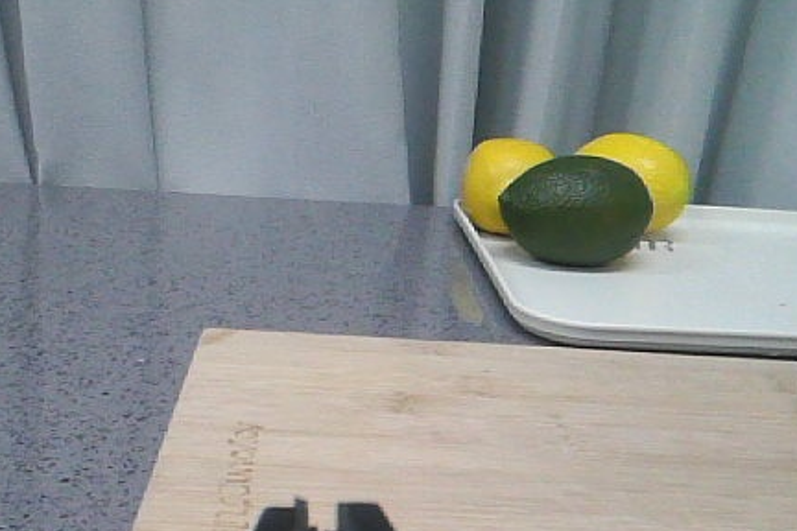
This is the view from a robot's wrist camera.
- If air were blown at the wooden cutting board located at (665,528) from the outside inward toward the photo's middle, which way would the wooden cutting board located at (665,528) be pushed, right or left?
= left
- Which way must the camera pan, right or left, for the dark green lime to arrive at the middle of the frame?
= right
